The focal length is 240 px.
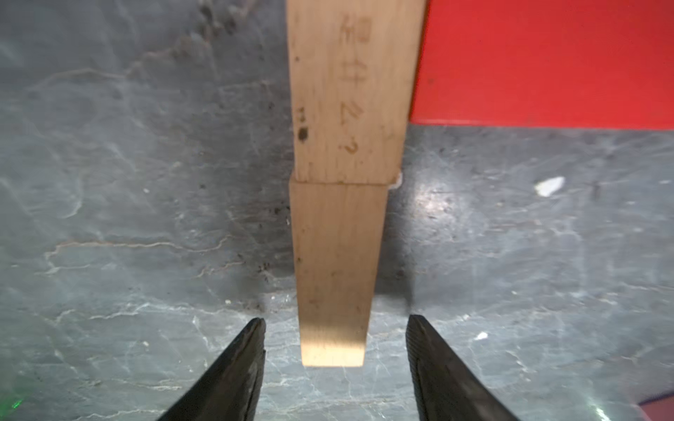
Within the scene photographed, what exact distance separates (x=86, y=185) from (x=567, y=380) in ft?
0.76

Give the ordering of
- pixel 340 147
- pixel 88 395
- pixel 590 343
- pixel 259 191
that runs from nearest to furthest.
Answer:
1. pixel 340 147
2. pixel 259 191
3. pixel 590 343
4. pixel 88 395

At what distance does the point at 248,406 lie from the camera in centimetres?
8.1

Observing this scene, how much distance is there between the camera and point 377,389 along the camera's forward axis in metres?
0.13

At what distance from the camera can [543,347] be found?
11.3 cm

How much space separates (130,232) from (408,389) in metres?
0.15

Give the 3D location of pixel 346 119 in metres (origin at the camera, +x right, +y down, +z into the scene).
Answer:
(0.002, -0.017, 0.051)

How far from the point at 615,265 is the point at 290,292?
0.12 meters

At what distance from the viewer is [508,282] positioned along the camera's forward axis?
0.305 ft

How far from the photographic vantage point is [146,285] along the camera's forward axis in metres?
0.09

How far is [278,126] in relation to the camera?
0.07 metres

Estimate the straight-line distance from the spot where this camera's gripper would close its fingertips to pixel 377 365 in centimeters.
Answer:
4.2

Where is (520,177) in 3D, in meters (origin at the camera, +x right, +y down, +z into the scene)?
(0.057, -0.007, 0.072)

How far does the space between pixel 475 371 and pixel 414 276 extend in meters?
0.08

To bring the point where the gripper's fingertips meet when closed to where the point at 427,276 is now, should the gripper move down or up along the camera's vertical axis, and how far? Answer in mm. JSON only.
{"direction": "up", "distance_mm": 23}

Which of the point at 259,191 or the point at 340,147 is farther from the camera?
the point at 259,191

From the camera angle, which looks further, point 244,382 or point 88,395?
point 88,395

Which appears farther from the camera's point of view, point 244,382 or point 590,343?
point 590,343

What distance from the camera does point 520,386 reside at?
12.9cm

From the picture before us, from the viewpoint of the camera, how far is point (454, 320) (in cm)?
10.3

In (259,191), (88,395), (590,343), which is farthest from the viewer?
(88,395)

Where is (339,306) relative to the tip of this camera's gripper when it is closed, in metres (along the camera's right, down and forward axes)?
(0.001, -0.018, -0.018)

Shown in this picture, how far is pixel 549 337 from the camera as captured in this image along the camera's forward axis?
10.9cm

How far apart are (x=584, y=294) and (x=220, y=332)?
156 millimetres

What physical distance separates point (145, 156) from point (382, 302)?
96 mm

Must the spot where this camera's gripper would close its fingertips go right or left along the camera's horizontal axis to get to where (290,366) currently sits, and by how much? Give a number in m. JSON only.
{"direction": "left", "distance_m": 0.023}

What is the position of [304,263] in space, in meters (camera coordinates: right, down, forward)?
(-0.009, 0.017, 0.069)
